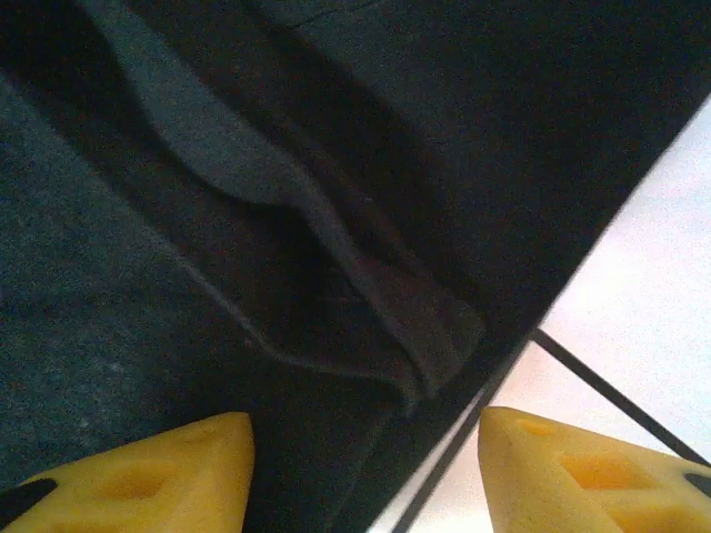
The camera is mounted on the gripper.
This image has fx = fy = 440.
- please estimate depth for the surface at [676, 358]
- About 0.131 meters from the camera.
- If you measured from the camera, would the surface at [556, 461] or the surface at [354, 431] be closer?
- Closer: the surface at [556, 461]
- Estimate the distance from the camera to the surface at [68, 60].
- Depth: 0.089 meters.
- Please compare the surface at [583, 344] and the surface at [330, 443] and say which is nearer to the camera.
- Closer: the surface at [330, 443]
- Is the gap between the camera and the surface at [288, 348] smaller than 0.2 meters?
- Yes.
